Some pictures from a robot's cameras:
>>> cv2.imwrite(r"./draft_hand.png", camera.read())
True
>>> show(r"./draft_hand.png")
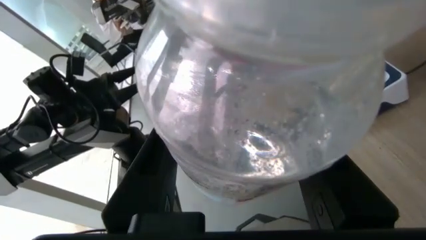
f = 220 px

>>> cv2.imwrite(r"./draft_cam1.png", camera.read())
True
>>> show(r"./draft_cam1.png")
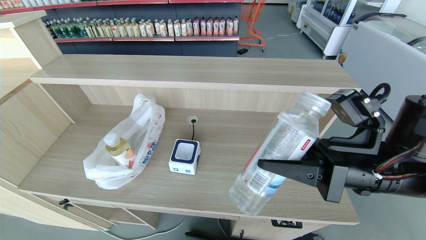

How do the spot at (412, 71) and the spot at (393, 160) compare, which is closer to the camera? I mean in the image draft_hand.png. spot at (393, 160)
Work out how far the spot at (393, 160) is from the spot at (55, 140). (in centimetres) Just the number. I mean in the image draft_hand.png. 70.6
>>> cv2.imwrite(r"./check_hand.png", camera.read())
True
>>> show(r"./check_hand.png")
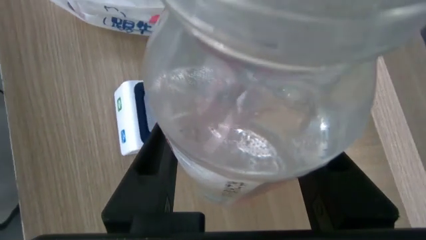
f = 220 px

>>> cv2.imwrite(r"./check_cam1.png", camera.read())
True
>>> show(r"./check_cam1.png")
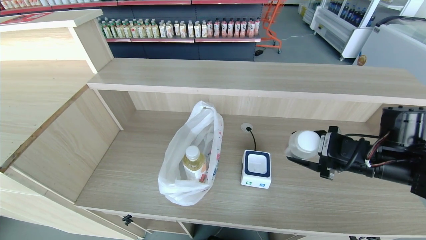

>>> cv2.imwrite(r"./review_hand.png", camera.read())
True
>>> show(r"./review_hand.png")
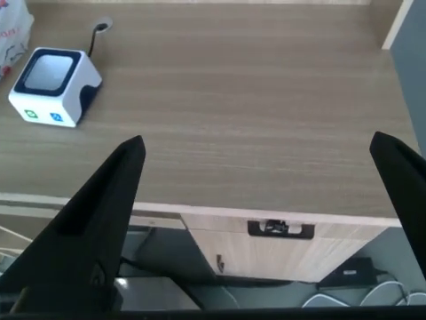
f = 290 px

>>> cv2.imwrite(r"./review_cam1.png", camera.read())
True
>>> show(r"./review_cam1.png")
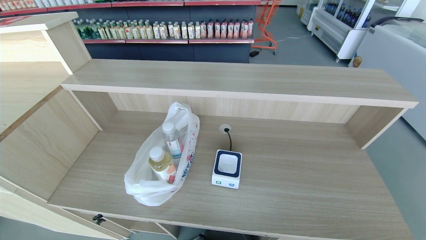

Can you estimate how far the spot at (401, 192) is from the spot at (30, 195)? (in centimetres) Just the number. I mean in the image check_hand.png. 40.3
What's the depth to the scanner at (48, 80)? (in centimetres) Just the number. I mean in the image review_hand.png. 47.0
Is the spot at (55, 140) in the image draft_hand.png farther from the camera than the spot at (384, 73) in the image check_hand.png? yes
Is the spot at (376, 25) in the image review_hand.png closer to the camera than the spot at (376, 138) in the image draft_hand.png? no
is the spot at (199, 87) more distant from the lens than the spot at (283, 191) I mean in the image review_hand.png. yes
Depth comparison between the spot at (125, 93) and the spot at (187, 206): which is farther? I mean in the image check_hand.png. spot at (187, 206)
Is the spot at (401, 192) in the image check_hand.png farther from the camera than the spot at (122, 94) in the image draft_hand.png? no
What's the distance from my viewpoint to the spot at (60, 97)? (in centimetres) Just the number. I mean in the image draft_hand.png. 48.5
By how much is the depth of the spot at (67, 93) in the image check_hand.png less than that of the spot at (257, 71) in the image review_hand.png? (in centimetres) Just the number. 23.2
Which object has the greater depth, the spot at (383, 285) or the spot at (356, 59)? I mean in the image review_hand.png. spot at (383, 285)
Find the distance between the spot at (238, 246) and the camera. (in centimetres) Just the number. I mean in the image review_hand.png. 62.5
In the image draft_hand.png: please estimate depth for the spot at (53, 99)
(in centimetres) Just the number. 48.0
